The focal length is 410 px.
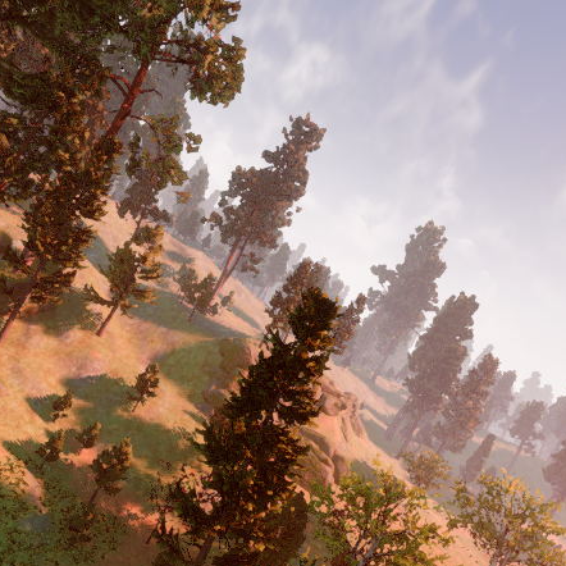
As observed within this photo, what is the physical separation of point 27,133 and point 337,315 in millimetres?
35044

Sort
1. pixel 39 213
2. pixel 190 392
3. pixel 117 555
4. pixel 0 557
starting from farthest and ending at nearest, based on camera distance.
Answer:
pixel 190 392 → pixel 39 213 → pixel 117 555 → pixel 0 557

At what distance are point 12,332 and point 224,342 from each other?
28072mm

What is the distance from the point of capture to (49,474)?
31.5m

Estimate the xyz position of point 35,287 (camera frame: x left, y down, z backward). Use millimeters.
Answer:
(26835, 608, -42445)

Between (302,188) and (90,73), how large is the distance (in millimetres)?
46446

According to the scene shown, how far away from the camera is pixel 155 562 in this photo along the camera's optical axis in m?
28.0

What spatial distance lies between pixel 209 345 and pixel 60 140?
34135 mm

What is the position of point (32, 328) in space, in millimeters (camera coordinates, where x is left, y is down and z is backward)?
(29396, 5452, -45713)

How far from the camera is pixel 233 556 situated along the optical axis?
996 inches

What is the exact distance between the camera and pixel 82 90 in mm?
38845

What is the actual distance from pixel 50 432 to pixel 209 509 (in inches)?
672

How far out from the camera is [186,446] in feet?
146

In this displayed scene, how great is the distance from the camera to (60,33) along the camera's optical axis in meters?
41.9

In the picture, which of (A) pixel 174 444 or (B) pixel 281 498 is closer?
(B) pixel 281 498

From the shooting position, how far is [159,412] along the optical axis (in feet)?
155

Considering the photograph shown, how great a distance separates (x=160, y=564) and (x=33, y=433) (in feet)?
53.8

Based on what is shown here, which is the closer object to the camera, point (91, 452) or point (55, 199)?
point (91, 452)

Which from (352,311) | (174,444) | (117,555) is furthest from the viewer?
(352,311)

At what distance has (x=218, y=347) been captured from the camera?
61.5 meters

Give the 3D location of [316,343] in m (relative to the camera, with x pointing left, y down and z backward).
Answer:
(-2.05, 3.92, -25.72)

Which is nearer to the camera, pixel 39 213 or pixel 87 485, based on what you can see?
pixel 87 485

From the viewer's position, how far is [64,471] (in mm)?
33060
